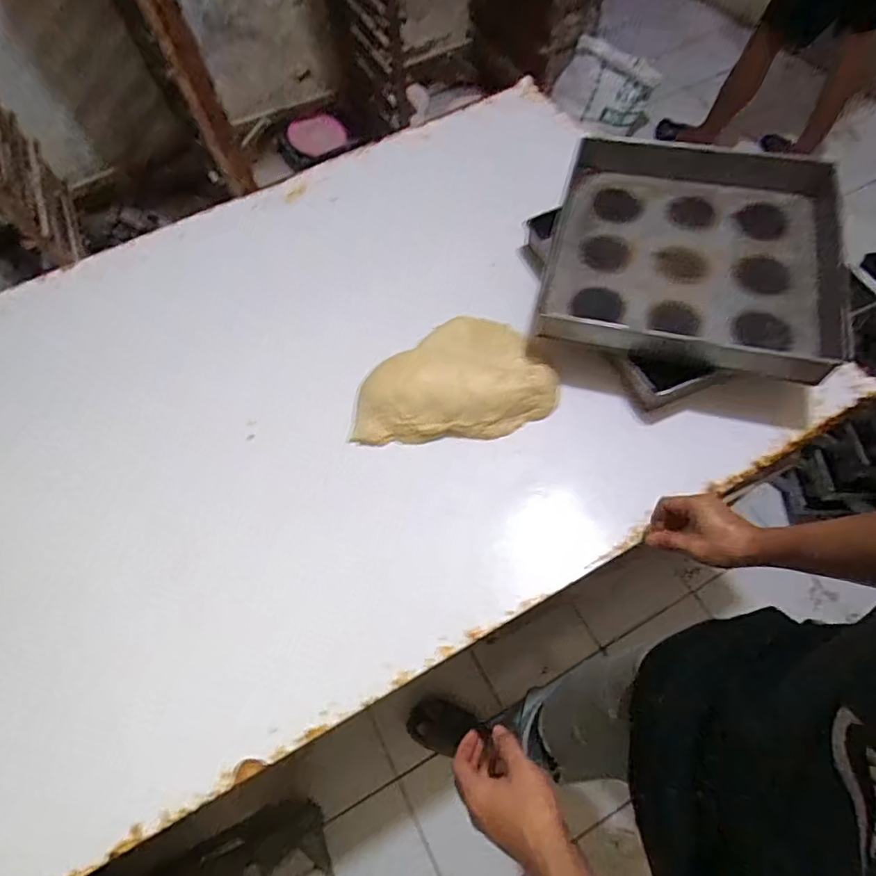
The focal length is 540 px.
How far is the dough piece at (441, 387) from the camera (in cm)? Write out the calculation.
Edge pixels: (357, 394), (559, 382)
Actual span: about 32.4 cm
Apparent span = sqrt((559 - 357)^2 + (394 - 382)^2) = 202 px
Distance from the camera = focal length * actual span / apparent span = 540 * 32.4 / 202 = 86.6 cm
